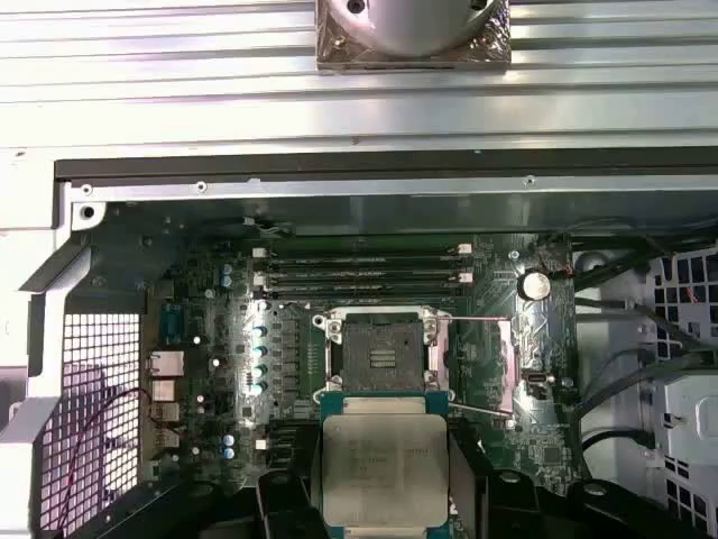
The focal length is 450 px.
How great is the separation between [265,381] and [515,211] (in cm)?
20.9

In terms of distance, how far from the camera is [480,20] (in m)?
0.345

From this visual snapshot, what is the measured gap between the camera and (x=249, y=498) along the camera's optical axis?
0.348ft

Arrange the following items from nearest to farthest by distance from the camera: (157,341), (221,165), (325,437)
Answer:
(325,437) < (221,165) < (157,341)

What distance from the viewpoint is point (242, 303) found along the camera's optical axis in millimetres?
333

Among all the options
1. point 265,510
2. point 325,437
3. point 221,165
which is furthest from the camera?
point 221,165

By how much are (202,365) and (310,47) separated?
0.893ft

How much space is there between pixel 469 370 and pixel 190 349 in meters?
0.202

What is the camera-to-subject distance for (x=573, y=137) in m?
0.359

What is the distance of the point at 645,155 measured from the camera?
18.4 centimetres

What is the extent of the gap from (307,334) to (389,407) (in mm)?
178

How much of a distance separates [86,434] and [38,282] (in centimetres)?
9.2

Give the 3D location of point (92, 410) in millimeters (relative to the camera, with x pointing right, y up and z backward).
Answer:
(-145, -75, -243)

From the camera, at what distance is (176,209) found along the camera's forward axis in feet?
0.828

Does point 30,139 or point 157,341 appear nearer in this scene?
point 157,341

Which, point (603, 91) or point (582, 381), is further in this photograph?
point (603, 91)

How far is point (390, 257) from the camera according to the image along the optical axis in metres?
0.331

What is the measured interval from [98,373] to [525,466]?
28.9cm

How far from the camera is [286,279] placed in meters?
0.331

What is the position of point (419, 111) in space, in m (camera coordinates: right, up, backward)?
(0.052, 0.134, -0.367)

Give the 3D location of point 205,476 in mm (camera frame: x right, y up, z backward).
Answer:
(-110, -148, -324)

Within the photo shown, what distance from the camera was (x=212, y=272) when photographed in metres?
0.335
